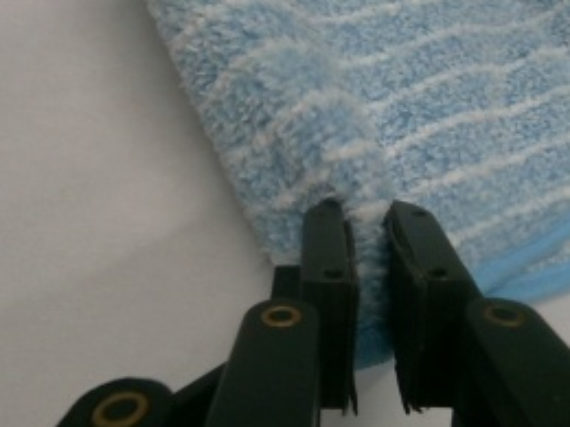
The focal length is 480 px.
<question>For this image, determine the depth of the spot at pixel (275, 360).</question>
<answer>approx. 0.060 metres</answer>
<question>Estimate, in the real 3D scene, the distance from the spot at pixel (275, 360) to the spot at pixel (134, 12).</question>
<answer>approx. 0.138 metres</answer>
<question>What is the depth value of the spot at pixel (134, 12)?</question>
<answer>approx. 0.158 metres</answer>
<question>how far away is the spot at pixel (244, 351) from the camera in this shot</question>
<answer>approx. 0.062 metres</answer>
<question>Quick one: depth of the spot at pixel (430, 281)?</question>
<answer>approx. 0.073 metres</answer>
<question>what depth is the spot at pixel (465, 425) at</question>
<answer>approx. 0.069 metres</answer>
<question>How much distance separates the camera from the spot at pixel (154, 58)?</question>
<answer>approx. 0.154 metres</answer>
